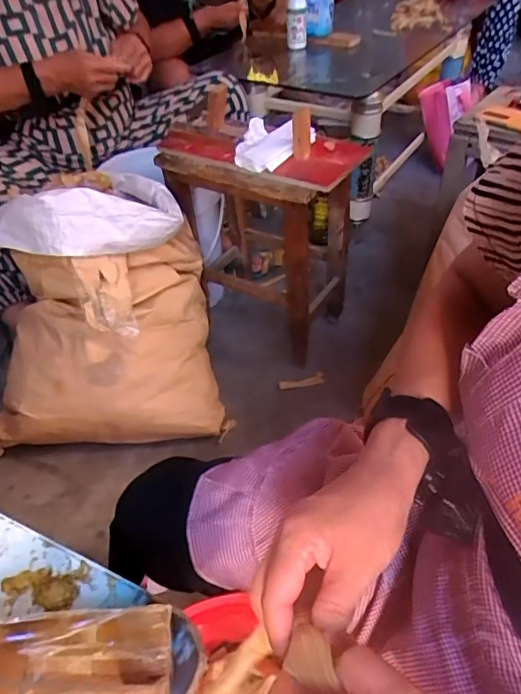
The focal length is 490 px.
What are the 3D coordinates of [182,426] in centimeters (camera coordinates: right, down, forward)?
(-15.4, 15.8, 97.0)

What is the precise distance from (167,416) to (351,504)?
71.0 cm

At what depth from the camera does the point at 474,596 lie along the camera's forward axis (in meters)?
0.293

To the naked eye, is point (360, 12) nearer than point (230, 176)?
No

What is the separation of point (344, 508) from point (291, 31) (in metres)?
1.409

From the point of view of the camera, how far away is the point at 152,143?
117.2 centimetres

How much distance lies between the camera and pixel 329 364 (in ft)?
3.785

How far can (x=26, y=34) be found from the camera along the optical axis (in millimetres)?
1063

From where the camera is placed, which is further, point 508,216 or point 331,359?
point 331,359

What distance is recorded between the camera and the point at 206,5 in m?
1.411

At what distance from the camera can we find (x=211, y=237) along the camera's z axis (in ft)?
3.873

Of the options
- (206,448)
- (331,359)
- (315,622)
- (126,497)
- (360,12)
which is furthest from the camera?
(360,12)

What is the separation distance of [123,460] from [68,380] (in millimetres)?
215

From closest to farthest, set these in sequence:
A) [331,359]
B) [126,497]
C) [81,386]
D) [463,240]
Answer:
1. [126,497]
2. [463,240]
3. [81,386]
4. [331,359]

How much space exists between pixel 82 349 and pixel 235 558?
0.578m

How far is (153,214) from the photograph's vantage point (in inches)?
34.10

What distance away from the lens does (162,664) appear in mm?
278

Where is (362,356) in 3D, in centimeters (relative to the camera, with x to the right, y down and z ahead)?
(24.4, 2.3, 116.4)

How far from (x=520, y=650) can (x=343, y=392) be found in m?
0.849

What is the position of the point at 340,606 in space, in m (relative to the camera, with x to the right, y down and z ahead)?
(0.045, 0.145, 0.267)

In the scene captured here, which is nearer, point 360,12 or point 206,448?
point 206,448

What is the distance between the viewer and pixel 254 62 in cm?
146.3

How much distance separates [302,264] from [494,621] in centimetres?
73.7
